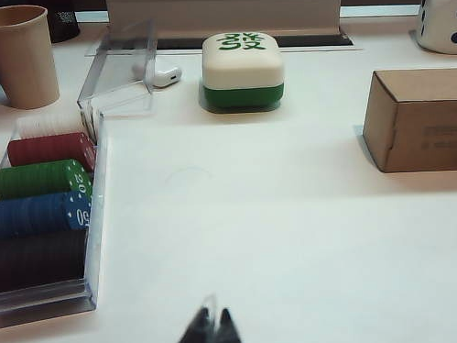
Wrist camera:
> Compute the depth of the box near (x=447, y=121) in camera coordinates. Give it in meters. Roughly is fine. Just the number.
0.33
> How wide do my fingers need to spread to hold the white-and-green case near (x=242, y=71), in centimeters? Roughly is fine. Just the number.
8
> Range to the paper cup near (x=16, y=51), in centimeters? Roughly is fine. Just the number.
41
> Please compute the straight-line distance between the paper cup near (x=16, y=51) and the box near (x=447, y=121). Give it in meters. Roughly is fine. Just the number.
0.40
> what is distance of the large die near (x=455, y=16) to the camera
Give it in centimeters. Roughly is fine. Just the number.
55
